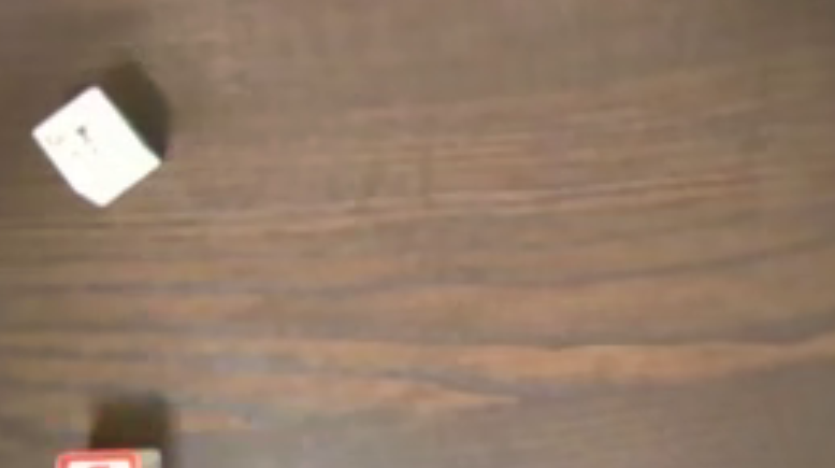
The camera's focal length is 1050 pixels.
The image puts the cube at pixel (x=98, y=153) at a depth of 40.0cm.
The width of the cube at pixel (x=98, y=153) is 3.2cm.
